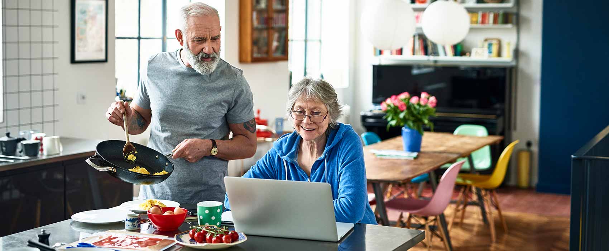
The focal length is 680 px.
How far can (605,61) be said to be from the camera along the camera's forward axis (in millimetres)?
7125

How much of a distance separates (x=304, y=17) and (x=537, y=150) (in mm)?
3050

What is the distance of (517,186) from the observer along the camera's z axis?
7.75 m

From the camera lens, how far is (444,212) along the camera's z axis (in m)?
6.39

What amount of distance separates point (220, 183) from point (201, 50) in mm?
568

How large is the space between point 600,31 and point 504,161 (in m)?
2.53

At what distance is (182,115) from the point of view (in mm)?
2752

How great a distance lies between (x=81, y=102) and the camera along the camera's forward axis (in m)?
4.50

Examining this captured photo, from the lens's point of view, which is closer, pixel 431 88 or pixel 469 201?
pixel 469 201

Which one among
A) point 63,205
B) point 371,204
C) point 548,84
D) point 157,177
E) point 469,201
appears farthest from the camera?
point 548,84

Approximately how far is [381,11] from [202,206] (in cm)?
278

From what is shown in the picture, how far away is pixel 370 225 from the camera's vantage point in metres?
2.35

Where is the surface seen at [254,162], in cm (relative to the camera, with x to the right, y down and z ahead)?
(-51, 38, 689)

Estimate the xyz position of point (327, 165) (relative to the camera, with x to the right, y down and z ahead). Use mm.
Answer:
(86, 148, 2543)

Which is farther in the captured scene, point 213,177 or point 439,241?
point 439,241

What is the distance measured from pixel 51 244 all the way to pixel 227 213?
2.06 feet

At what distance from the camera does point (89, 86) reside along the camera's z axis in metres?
4.56

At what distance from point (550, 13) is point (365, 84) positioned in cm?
240

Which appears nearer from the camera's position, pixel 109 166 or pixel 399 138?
pixel 109 166

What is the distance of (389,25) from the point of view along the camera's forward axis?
4691mm

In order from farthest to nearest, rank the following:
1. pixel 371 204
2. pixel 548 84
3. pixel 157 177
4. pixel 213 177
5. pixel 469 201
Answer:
pixel 548 84, pixel 469 201, pixel 371 204, pixel 213 177, pixel 157 177

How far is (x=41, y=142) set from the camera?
147 inches

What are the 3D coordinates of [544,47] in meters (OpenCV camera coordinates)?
(2.59, -0.84, 7.33)
